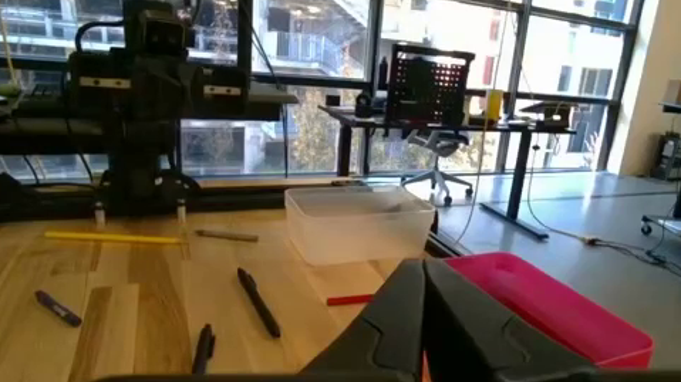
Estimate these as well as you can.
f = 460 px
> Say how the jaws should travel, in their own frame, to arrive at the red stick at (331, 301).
Left 6.6 cm / down 22.0 cm / forward 32.4 cm
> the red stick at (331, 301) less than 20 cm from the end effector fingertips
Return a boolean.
False
